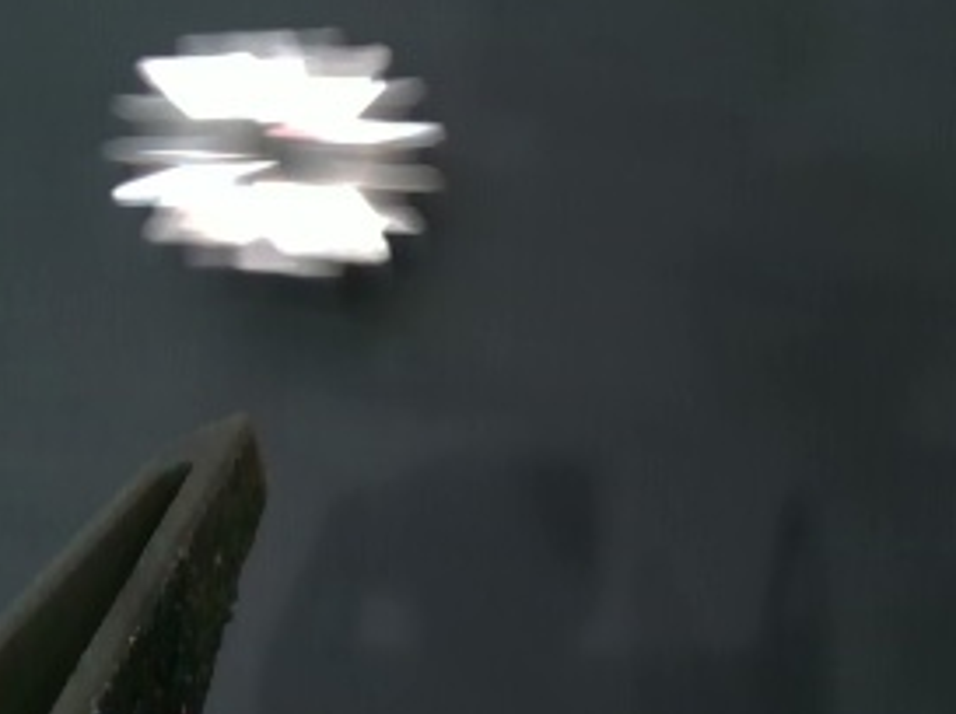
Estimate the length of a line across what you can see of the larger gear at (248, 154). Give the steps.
Actual size ≈ 6.7 cm
Edge pixels: (110, 154), (421, 154)
Apparent size = 421 − 110 = 311 px
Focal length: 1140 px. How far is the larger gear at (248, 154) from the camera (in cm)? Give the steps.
Distance = focal length × actual size / apparent size = 1140 × 6.7 / 311 = 24.6 cm
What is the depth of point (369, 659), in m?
0.259
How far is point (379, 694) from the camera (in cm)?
25.9
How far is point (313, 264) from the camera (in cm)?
23.9
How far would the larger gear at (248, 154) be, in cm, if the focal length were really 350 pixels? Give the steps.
Distance = focal length × actual size / apparent size = 350 × 6.7 / 311 = 7.5 cm
